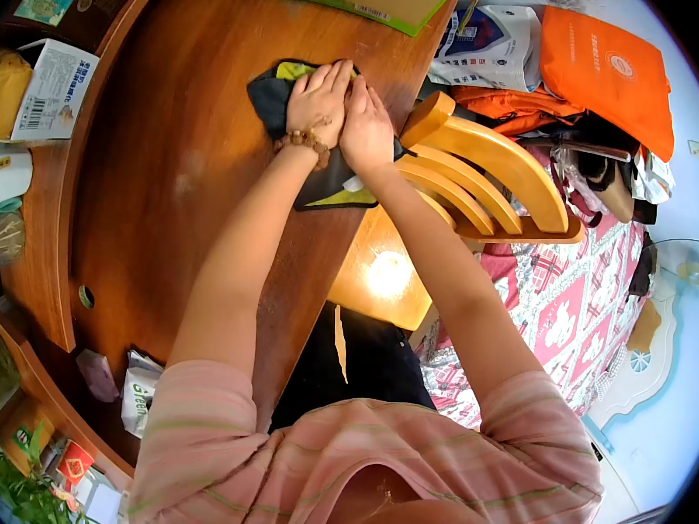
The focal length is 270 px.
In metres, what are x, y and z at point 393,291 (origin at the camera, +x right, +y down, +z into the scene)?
(0.139, 0.092, 0.837)

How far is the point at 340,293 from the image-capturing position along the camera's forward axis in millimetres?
804

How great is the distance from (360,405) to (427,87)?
32.91 inches

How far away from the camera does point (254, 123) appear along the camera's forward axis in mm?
358

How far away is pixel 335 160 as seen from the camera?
0.389 metres

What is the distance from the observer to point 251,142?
0.368 meters

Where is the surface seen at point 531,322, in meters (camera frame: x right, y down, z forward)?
(0.730, 0.232, 0.874)

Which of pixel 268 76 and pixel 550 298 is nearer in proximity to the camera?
pixel 268 76

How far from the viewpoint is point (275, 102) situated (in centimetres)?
33.9

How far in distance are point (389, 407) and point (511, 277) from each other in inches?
31.02

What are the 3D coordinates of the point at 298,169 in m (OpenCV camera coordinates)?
(-0.063, -0.117, 0.323)

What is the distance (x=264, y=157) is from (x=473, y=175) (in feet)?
1.371

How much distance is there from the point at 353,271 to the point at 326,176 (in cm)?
43.9

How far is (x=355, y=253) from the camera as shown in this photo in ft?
2.593

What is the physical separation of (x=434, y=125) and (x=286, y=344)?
0.448 meters

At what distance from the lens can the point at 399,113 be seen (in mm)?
384

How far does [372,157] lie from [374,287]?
0.522m

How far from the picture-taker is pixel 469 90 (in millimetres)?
585

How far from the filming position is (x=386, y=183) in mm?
353

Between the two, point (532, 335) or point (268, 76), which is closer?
point (268, 76)
